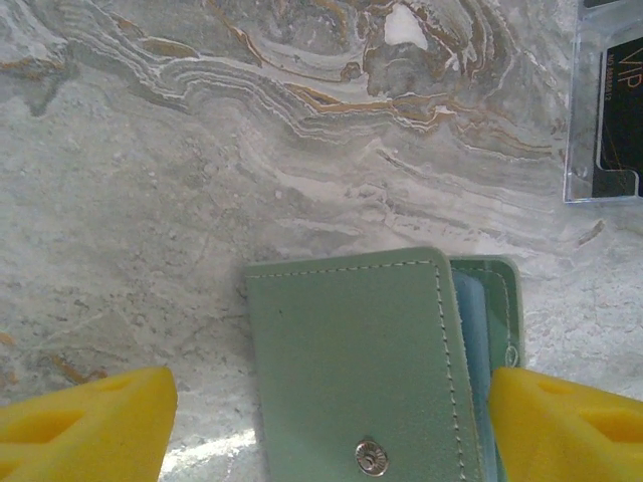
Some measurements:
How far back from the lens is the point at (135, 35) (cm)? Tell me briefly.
The camera sees the point at (135, 35) at a depth of 11.9 cm.

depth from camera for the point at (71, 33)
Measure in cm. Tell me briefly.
The point at (71, 33) is at a depth of 11.3 cm.

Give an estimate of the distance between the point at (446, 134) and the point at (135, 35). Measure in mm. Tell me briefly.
Going straight from the point at (446, 134) to the point at (135, 35) covers 123 mm.

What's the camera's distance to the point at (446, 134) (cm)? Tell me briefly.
Relative to the camera, the point at (446, 134) sits at a depth of 17.0 cm.

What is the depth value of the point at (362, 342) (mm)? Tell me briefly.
The depth of the point at (362, 342) is 99 mm.

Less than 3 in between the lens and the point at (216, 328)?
No

